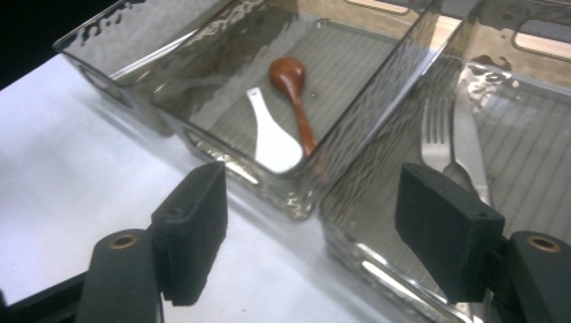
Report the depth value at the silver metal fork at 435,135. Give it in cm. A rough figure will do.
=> 27 centimetres
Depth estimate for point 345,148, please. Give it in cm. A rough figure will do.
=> 24 centimetres
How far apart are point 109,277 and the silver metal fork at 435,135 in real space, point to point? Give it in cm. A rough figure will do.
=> 28 centimetres
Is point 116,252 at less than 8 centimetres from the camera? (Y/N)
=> Y
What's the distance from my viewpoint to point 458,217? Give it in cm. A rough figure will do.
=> 7 centimetres
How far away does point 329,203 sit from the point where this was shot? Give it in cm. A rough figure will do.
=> 18 centimetres
